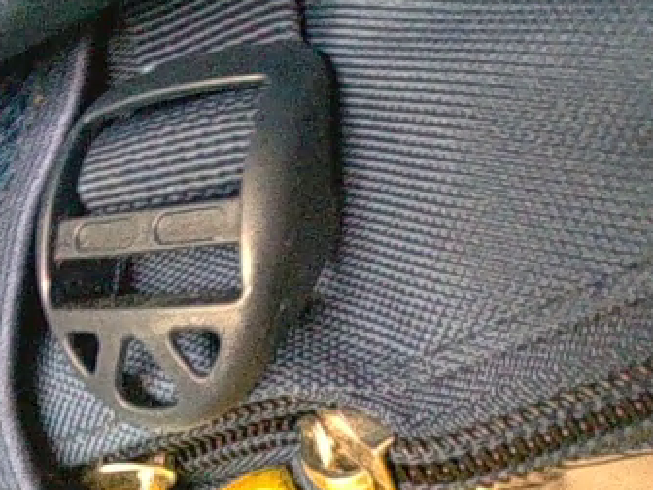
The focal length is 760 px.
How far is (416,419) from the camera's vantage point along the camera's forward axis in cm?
7.8

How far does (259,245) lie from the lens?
76mm

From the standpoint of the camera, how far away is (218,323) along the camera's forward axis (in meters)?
0.08

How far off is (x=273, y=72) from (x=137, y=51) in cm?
2.2

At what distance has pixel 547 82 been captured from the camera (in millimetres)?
75

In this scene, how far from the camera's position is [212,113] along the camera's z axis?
0.272ft

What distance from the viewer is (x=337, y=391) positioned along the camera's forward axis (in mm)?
82

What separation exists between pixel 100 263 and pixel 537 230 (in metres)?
0.05

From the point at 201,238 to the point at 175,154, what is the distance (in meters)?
0.01

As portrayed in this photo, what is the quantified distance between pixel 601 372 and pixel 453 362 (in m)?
0.01

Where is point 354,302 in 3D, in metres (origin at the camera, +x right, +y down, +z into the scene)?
(0.003, 0.006, 0.083)

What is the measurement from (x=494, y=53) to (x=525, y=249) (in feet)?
0.07

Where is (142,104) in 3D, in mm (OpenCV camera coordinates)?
(-21, -16, 87)

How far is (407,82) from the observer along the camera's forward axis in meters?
0.08

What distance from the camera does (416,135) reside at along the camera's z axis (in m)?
0.08

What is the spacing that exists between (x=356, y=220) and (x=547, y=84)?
0.96 inches

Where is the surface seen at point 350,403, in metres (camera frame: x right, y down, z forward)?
(0.003, 0.017, 0.082)

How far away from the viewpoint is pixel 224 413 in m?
0.08
